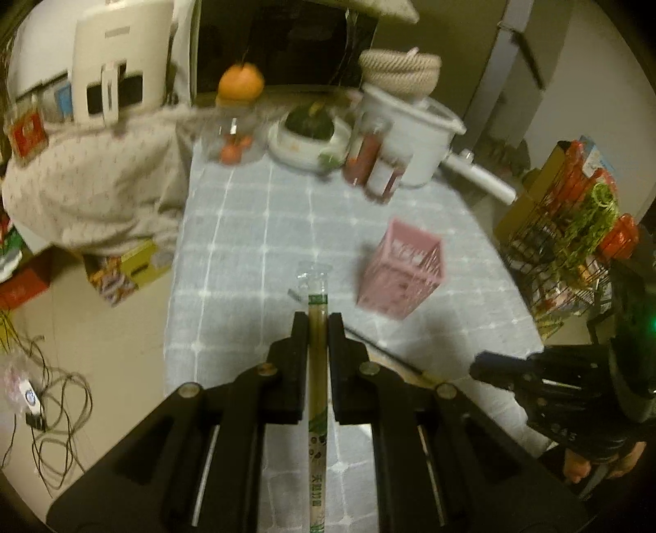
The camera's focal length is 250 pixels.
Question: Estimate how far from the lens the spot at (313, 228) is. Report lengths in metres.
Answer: 0.382 m.

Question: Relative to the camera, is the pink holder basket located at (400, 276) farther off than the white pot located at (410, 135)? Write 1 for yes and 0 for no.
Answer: 0

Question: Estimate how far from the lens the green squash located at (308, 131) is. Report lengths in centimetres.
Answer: 42.6 cm.

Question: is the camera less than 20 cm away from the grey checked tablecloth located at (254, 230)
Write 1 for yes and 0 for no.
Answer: 0

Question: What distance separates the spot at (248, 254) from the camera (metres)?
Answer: 0.327 m.

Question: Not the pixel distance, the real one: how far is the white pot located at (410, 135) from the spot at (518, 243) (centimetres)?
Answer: 50.7 cm.

